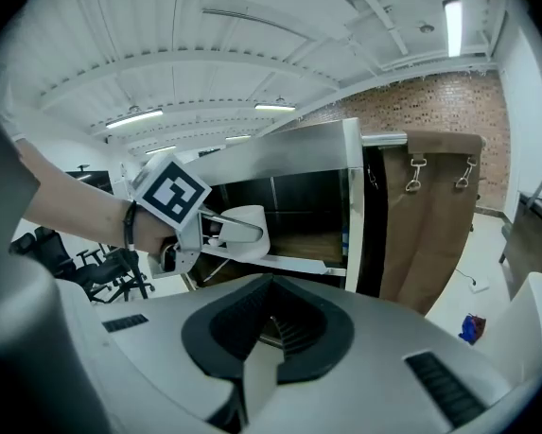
The camera sees point <401, 232> at a depth of 23.0 centimeters.
The camera sees point <283, 87> at a depth of 262.7 centimeters.
The camera sees point <167, 258> at a depth of 17.4 centimeters.
The camera sees point <343, 211> at a depth of 61.9 centimeters.
The camera sees point <297, 297> at a depth of 8.1 centimeters.
